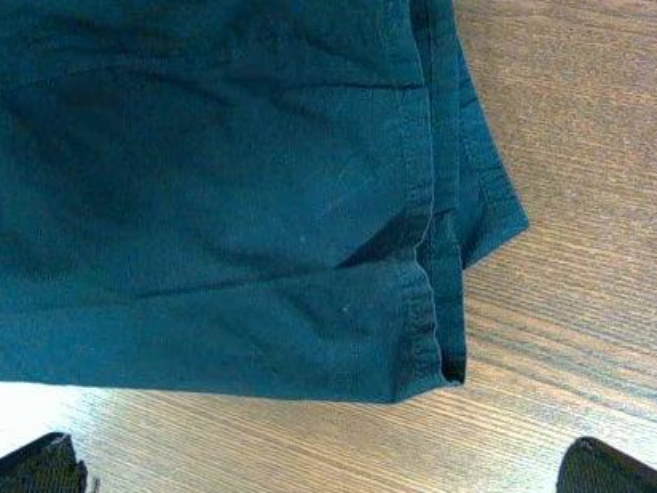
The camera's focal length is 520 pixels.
Query: whats the distance gripper tips -> the fabric located at 161,189
Options: 0.22 m | 0.12 m | 0.41 m | 0.07 m
Result: 0.22 m
